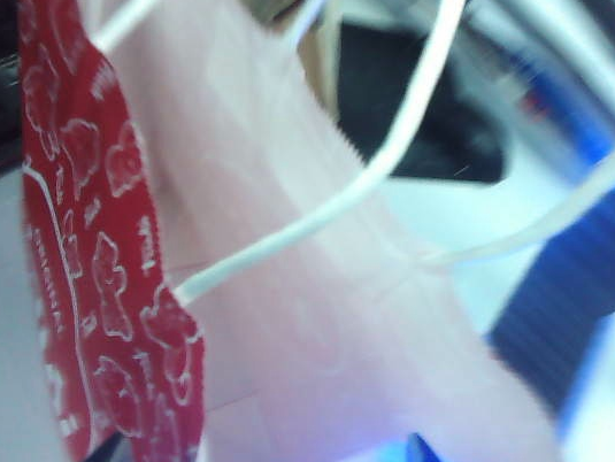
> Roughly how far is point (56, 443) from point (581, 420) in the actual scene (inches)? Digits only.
16.0
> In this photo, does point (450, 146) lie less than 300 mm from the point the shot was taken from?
no
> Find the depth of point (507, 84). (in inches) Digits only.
23.9
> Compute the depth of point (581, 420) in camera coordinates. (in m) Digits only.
0.443
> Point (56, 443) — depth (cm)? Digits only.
31.5
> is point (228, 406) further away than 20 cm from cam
yes
